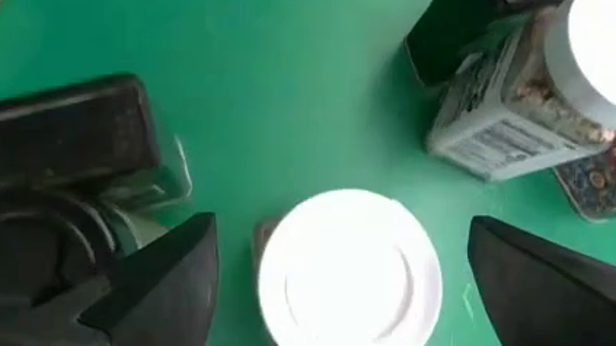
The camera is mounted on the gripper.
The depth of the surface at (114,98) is 14 centimeters.
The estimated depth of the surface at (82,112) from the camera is 14 centimeters.
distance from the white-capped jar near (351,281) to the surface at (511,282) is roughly 4 centimeters
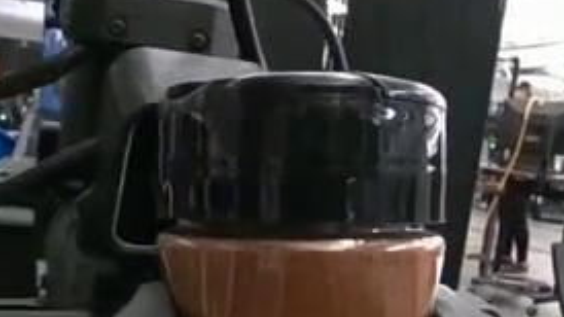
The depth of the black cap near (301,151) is 9 centimeters.
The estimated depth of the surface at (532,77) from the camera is 496 centimeters.
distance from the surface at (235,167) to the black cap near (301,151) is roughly 1 centimeter
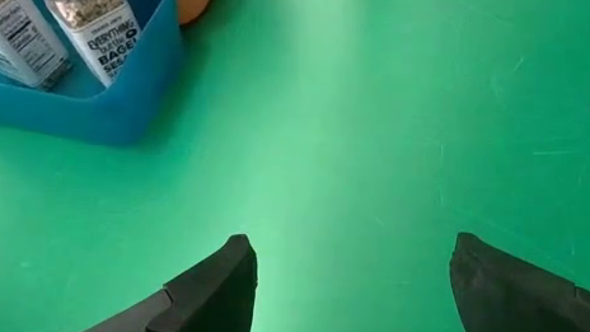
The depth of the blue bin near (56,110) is 28 centimeters.
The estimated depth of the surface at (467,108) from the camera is 33 centimeters.
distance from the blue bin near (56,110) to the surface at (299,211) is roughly 18 centimeters
